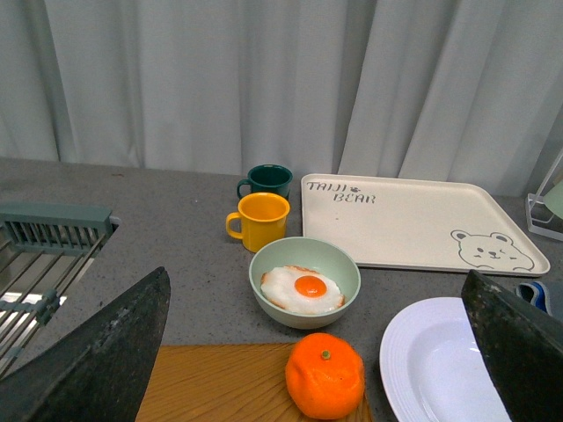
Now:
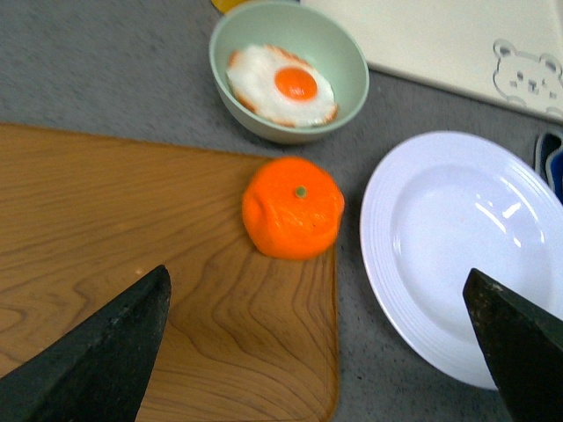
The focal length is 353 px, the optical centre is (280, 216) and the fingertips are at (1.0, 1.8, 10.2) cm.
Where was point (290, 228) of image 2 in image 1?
[324, 384]
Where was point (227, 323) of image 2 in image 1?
out of view
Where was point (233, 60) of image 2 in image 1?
[264, 279]
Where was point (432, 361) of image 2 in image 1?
out of view
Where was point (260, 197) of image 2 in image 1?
[297, 364]
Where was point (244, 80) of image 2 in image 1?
[274, 290]
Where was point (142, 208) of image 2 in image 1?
[209, 395]
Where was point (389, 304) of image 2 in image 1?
out of view
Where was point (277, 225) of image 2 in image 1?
[313, 383]
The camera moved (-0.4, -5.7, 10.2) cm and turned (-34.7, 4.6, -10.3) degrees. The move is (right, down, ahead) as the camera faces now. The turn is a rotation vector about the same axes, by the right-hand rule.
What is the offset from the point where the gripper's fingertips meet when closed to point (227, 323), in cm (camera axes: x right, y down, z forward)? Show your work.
In image 1: out of view, so can't triangulate
Depth by eye ≈ 25.1 cm
Right of the camera = (x - centre x) · depth / focal length = (227 - 280) · 25.1 / 353 = -3.8 cm
Down from the camera = (y - centre y) · depth / focal length = (323 - 216) · 25.1 / 353 = 7.6 cm
From the fingertips = (right, down, depth) - fingertips = (-3.8, 7.6, 25.1) - (1.0, 1.8, 10.2) = (-4.8, 5.8, 14.9) cm
Is that point where the fingertips would close? no
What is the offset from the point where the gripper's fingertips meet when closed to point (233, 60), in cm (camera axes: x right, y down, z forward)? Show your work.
In image 1: (264, 279)
Lens distortion: small, but there's too little parallax to triangulate reliably
Depth by eye ≈ 31.0 cm
Right of the camera = (x - centre x) · depth / focal length = (233 - 280) · 31.0 / 353 = -4.1 cm
Down from the camera = (y - centre y) · depth / focal length = (60 - 216) · 31.0 / 353 = -13.7 cm
From the fingertips = (right, down, depth) - fingertips = (-4.1, -13.7, 31.0) - (1.0, 1.8, 10.2) = (-5.1, -15.5, 20.8) cm
Is that point where the fingertips would close? no
